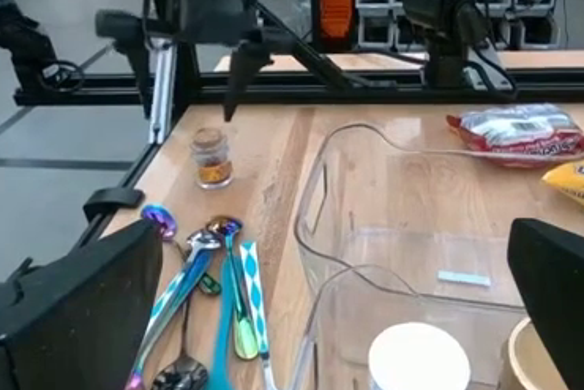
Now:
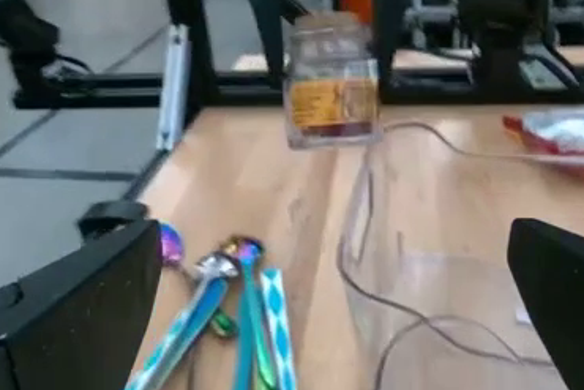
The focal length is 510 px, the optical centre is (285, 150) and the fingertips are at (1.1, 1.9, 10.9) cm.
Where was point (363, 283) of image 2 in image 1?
[320, 252]
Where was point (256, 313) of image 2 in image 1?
[235, 275]
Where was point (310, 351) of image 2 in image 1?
[278, 303]
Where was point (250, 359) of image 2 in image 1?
[230, 309]
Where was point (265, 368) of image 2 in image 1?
[243, 316]
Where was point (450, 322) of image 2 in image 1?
[390, 283]
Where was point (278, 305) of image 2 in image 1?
[253, 269]
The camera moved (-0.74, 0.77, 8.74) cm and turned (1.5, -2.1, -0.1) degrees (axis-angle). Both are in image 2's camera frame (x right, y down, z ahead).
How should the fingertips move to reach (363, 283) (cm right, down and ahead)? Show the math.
In image 1: (320, 252)
Lens distortion: small, but there's too little parallax to triangulate reliably
Depth: about 36.2 cm
Right of the camera = (x - centre x) * depth / focal length = (363 - 285) * 36.2 / 510 = 5.5 cm
Down from the camera = (y - centre y) * depth / focal length = (283 - 150) * 36.2 / 510 = 9.4 cm
Offset = (right, down, depth) - fingertips = (5.5, 9.4, 36.2) - (1.1, 1.9, 10.9) = (4.4, 7.5, 25.3) cm
Between the fingers? no
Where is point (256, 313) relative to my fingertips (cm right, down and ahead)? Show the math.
In image 1: (235, 275)
Lens distortion: small
Without the rotation = (235, 275) rotated by (-1.5, 2.1, 0.1) degrees = (253, 289)
Parallax in y = 289 - 313 = -24 px
Pixels from centre = 289 - 150 = 139 px
Depth = (focal length * move down - pixels from centre * move ahead) / parallax = (510 * 0.77 - 139 * 8.74) / (-24) = (392.7 - 1214.86) / (-24) = -822.16 / (-24) = 34.3 cm
Right of the camera = (x - centre x) * depth / focal length = (256 - 285) * 34.3 / 510 = -2.0 cm
Down from the camera = (y - centre y) * depth / focal length = (313 - 150) * 34.3 / 510 = 11.0 cm
Offset = (right, down, depth) - fingertips = (-2.0, 11.0, 34.3) - (1.1, 1.9, 10.9) = (-3.1, 9.1, 23.4) cm
Between the fingers? no
